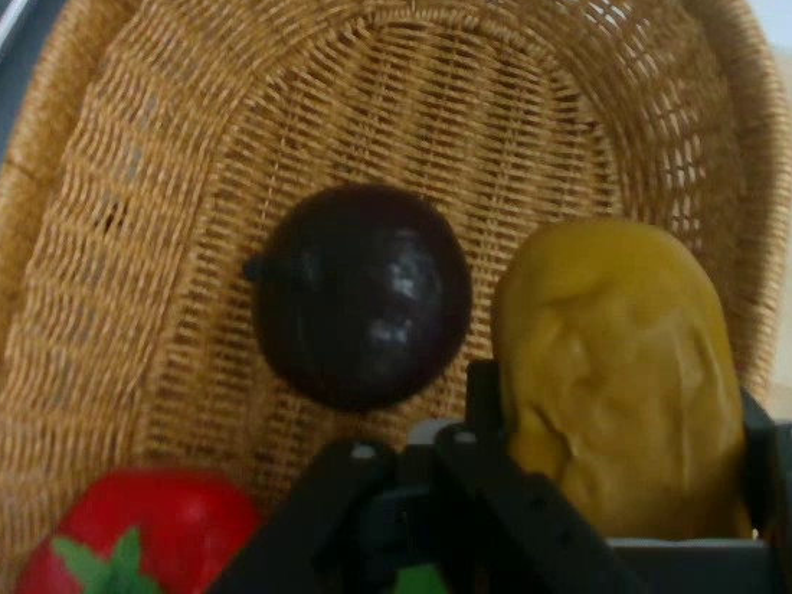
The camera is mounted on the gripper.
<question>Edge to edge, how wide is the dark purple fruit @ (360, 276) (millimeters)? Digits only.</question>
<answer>76</answer>
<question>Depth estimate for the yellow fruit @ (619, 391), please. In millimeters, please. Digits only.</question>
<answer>147</answer>
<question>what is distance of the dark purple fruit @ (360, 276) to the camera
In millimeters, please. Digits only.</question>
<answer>285</answer>
